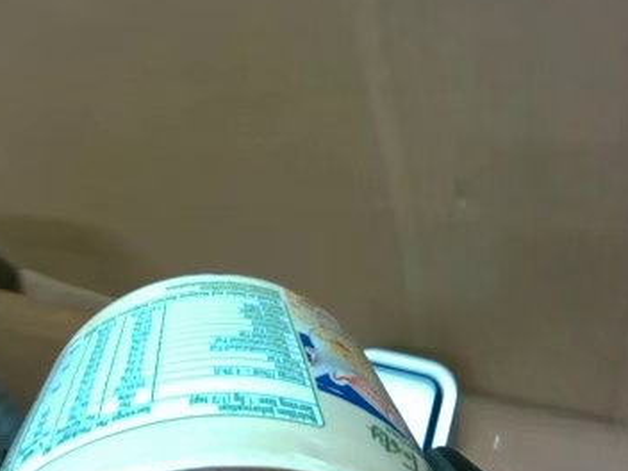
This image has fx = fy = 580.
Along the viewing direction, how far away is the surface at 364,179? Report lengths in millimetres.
363
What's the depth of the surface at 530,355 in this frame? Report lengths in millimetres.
436
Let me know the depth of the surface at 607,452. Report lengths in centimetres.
45.6
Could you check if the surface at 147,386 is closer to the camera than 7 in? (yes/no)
yes
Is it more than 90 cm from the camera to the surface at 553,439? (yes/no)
no
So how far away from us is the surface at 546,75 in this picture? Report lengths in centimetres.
27.0
